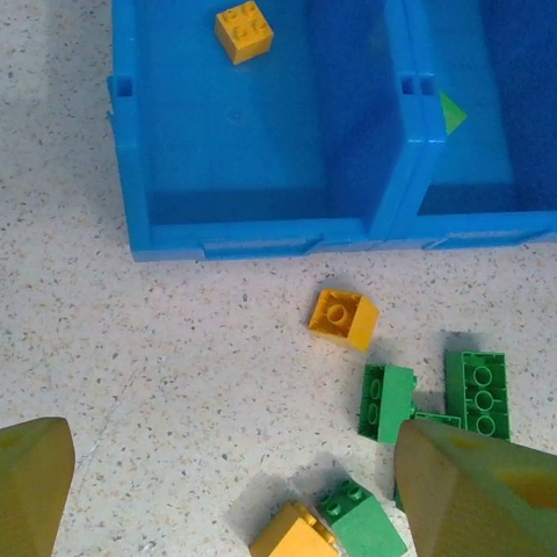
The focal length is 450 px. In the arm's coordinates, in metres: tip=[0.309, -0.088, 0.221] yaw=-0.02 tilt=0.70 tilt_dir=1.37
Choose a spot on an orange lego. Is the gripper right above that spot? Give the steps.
Orange lego: at (342, 318)
Spot straight below the gripper: (188, 396)
Error right in the image ≈ 0.098 m
Error up in the image ≈ 0.051 m
Image right, in the arm's axes = (cos(yaw), sin(yaw)) = (cos(-0.02), sin(-0.02)) = (1.000, -0.020)
Image up, in the arm's axes = (-sin(yaw), cos(yaw)) = (0.020, 1.000)
Move = error right * image right + error up * image up = 0.098 * (1.000, -0.020) + 0.051 * (0.020, 1.000) = (0.099, 0.049) m
New position = tip + move = (0.309, -0.088) + (0.099, 0.049) = (0.408, -0.039) m
Length of the move = sqrt(0.099^2 + 0.049^2) = 0.110 m
Lined up (within 0.02 m)? 0.110 >= 0.02, so no
